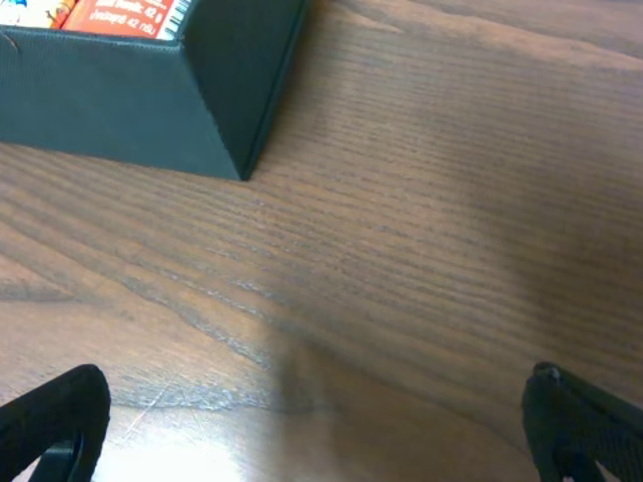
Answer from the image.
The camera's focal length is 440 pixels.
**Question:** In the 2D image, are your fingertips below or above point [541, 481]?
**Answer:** above

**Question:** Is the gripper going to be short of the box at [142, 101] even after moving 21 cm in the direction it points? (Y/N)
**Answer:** N

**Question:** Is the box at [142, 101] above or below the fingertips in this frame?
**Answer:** above

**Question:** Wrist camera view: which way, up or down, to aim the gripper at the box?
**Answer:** up

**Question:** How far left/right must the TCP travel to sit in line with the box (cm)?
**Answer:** left 5.9 cm

